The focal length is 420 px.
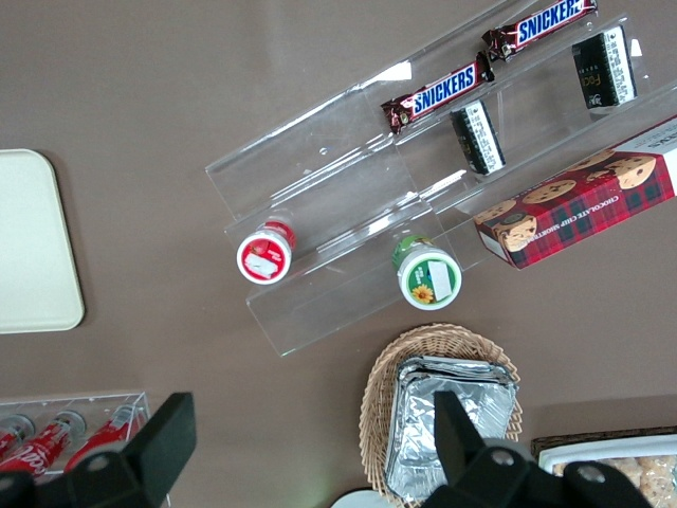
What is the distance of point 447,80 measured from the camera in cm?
46.5

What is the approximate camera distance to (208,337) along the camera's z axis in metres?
0.614

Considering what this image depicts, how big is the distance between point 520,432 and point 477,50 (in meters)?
0.544

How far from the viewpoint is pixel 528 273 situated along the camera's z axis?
1.947 feet

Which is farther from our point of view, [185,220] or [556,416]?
[556,416]

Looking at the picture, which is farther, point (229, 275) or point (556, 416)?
point (556, 416)

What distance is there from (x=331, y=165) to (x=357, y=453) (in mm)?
447

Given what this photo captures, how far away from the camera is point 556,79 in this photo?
1.734ft

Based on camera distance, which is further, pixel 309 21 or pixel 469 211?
pixel 469 211

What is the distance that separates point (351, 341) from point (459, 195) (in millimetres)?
258

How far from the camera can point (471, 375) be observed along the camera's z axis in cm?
55.3

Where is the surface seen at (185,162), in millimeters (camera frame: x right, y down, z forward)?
(-209, -116, 551)

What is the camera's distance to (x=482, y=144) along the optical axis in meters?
0.454

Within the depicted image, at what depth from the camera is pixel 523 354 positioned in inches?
24.70

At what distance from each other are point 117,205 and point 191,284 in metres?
0.142

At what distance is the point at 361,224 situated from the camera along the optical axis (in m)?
0.565

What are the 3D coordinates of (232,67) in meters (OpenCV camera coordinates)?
(-0.140, -0.229, 0.525)

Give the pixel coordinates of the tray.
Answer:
[32, 243]
